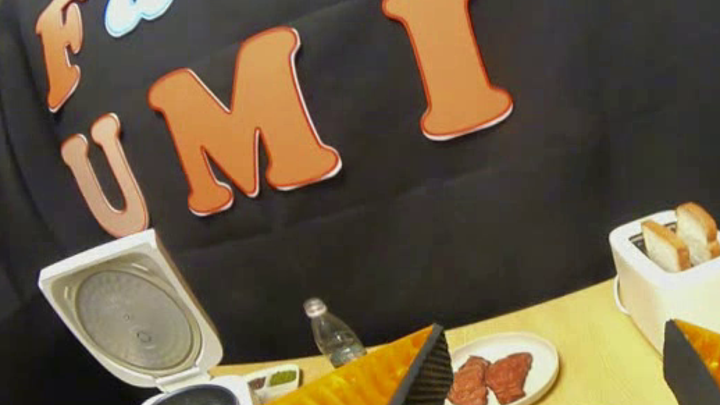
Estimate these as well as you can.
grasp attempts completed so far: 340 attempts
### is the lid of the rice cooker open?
yes, the rice cooker's lid is open.

### What is the distance between the camera and the spot at pixel (477, 230)?
About 0.762 m

### Is it more than 1.4 m from the camera to the spot at pixel (394, 191)?
No

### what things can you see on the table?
rice cooker, bottle, plate of meat, small tray, toaster with bread

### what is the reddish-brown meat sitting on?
the meat is on a white plate.

### Is the small dish seen at (274, 380) nearer than 0.4 m to the camera or not?
No

### Let me know the depth of the white toaster seen at (680, 279).
About 0.356 m

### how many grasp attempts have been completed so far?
340 grasp attempts have been completed so far.

